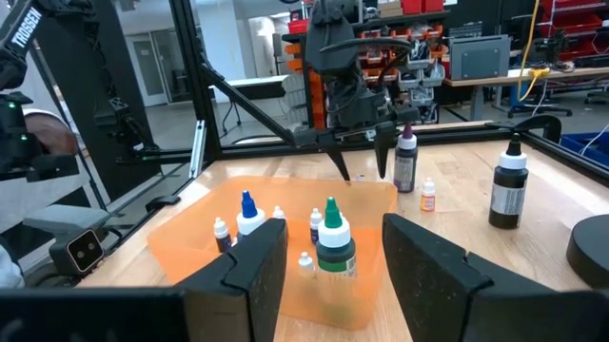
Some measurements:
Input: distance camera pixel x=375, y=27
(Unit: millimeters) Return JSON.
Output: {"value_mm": 1805}
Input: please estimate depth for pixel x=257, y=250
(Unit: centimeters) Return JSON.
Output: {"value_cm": 7.4}
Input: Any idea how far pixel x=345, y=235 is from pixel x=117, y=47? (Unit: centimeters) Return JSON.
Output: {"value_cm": 290.0}
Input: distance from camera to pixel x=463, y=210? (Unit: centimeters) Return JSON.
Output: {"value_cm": 44.1}
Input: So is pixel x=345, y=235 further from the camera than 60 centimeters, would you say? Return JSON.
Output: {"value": false}
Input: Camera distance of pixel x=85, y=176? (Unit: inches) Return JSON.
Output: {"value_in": 91.1}
